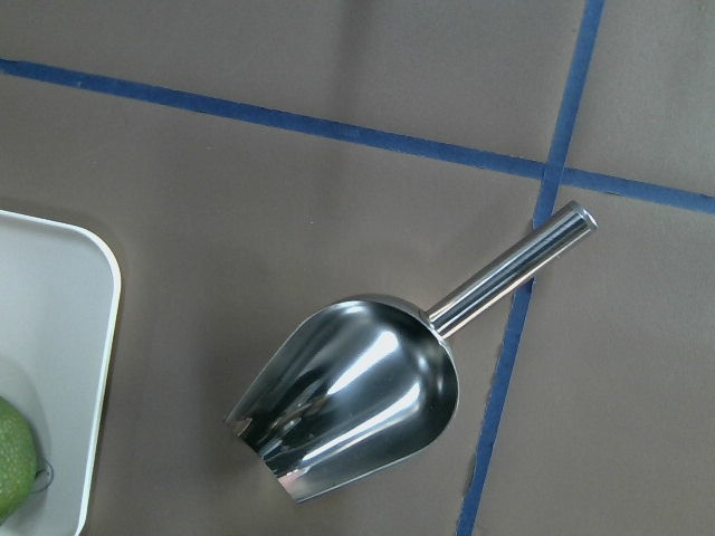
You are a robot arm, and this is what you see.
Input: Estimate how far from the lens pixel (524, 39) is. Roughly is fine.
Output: approx. 11 inches
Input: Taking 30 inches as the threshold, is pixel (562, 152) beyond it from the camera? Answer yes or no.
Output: no
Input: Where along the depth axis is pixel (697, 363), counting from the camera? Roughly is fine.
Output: approx. 12 inches
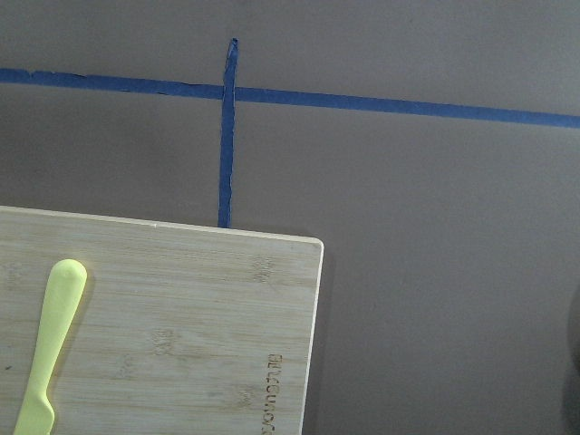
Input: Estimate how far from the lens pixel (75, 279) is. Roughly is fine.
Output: approx. 11 inches
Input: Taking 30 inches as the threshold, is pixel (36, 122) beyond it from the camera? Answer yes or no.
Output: no
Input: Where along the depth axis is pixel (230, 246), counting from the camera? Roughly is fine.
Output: approx. 12 inches
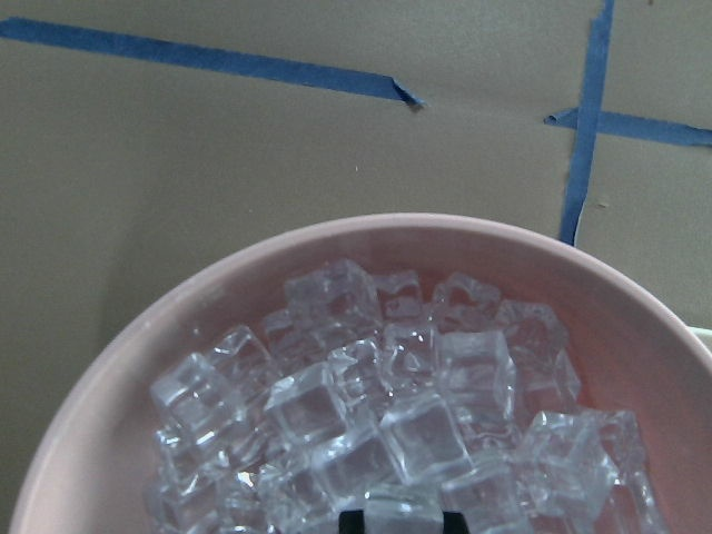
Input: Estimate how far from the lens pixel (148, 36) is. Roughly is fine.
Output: approx. 9 inches
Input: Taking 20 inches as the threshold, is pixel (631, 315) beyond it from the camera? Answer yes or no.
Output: no
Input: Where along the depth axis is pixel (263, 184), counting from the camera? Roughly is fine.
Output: approx. 9 inches
